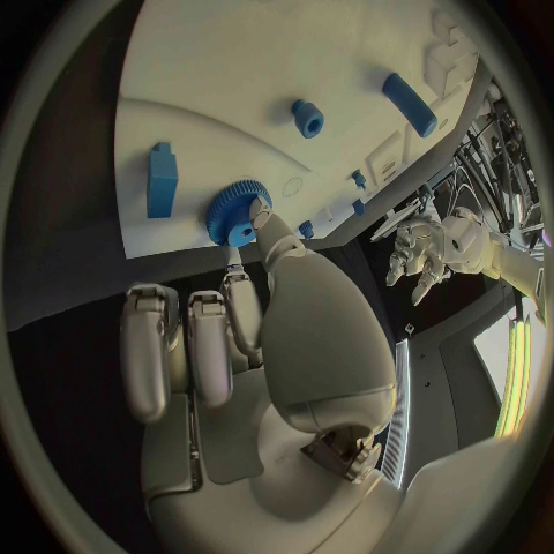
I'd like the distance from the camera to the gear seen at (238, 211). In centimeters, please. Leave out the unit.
11.6
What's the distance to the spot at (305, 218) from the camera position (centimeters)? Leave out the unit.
22.7
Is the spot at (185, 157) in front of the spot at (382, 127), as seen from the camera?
yes
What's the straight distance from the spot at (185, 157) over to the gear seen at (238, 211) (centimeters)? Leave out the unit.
5.3
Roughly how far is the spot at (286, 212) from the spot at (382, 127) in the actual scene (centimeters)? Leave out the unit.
13.6
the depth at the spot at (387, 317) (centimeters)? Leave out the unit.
228.2
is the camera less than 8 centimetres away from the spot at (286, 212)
no
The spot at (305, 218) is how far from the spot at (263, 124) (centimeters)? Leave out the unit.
17.0
